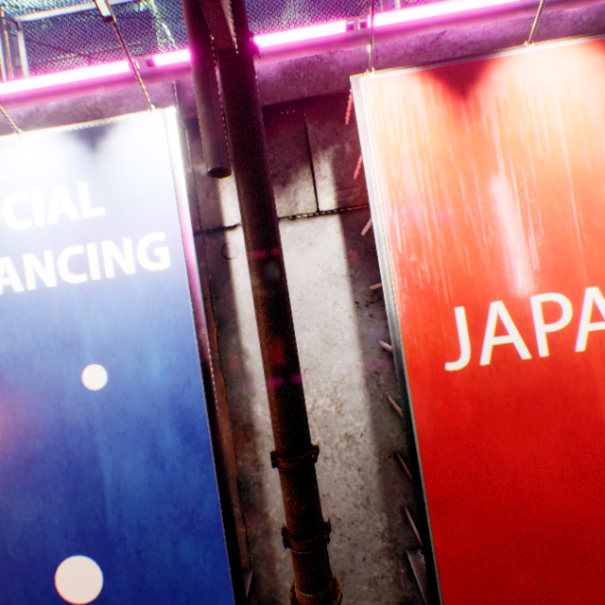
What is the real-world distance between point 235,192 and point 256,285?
181cm

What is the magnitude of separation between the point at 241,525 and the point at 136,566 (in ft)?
3.20

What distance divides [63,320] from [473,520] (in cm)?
360

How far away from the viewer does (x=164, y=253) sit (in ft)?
7.99

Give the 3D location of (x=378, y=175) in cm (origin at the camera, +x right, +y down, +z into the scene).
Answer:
(60, -100, 238)

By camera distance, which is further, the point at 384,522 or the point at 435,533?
the point at 384,522

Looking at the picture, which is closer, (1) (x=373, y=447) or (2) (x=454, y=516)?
(2) (x=454, y=516)

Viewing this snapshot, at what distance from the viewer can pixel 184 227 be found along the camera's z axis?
2.46 meters

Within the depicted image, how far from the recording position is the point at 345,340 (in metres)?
3.06

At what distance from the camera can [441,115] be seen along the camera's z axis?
7.76 ft

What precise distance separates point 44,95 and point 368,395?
4.97 m

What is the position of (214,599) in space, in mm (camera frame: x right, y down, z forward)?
(-702, 2361, 2402)

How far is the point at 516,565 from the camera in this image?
232 cm

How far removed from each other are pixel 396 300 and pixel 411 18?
3.12 meters

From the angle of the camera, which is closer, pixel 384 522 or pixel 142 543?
pixel 142 543

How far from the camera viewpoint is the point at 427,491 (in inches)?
92.4

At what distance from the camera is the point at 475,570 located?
2.33 m

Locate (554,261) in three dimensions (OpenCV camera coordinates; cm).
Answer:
(194, -32, 233)

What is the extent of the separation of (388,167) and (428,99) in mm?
617

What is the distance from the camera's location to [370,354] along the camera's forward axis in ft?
10.0

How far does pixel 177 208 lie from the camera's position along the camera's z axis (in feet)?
7.99
